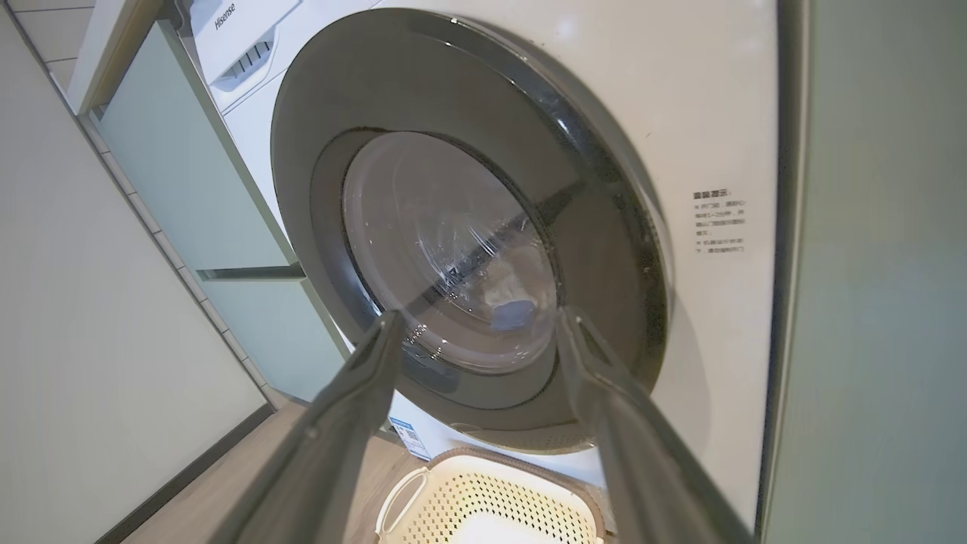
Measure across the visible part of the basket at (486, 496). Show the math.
Actual span: about 28.1 cm
Opposite edges: (388, 496), (589, 496)
Span in the image = 589 - 388 = 201 px
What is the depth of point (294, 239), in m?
0.48
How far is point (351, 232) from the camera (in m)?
0.47
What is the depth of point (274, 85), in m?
0.41
